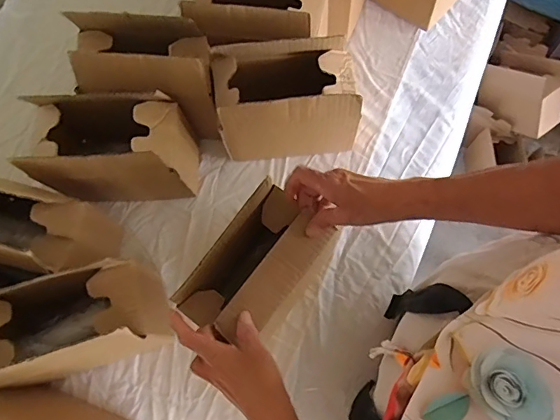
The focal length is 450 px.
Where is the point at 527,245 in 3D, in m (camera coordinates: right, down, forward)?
(0.207, 0.030, 0.366)

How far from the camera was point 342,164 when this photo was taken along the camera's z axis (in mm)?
677

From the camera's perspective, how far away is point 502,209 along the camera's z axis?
0.384m

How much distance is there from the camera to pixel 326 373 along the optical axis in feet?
1.943

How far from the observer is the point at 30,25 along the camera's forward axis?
0.782 meters

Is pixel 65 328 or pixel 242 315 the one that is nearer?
pixel 242 315

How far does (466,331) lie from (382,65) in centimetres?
56.3

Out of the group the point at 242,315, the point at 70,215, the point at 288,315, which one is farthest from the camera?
the point at 288,315

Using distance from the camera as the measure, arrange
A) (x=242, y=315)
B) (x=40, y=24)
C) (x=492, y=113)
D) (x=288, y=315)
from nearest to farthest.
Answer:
(x=242, y=315) < (x=288, y=315) < (x=40, y=24) < (x=492, y=113)

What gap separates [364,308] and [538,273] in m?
0.379

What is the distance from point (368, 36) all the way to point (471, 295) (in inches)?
21.27

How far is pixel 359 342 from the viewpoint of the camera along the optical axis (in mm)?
600

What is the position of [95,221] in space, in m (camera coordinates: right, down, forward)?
(-0.229, 0.015, 0.574)

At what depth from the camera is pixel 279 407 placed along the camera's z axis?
39.4 cm

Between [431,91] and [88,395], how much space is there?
0.661 m

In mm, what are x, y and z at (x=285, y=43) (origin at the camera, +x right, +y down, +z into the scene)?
(7, -202, 548)

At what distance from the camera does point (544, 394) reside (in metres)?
0.204

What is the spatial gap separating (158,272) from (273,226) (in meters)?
0.200

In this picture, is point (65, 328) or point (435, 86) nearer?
point (65, 328)

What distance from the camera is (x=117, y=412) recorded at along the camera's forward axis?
0.589 metres

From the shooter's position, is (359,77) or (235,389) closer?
(235,389)

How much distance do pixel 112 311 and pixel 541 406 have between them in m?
0.431

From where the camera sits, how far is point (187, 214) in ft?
2.165
